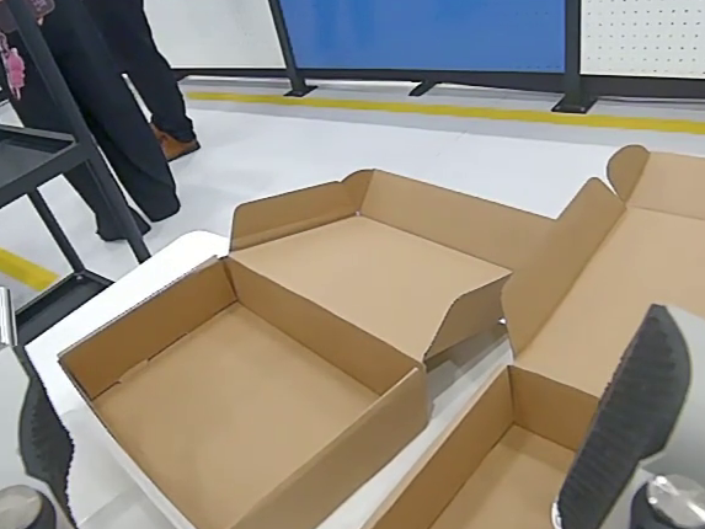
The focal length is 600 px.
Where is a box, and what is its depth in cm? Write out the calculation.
Position in the image: (249, 401)
Edge pixels: (149, 477), (329, 313)
Apparent size = sqrt((329 - 149)**2 + (477 - 313)**2) = 244 px
Physical size ~ 21.3 cm
Distance from the camera = focal length * physical size / apparent size = 600 * 21.3 / 244 = 52.4 cm
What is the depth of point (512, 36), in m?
2.116
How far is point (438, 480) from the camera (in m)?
0.410
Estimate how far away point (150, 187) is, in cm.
198.8
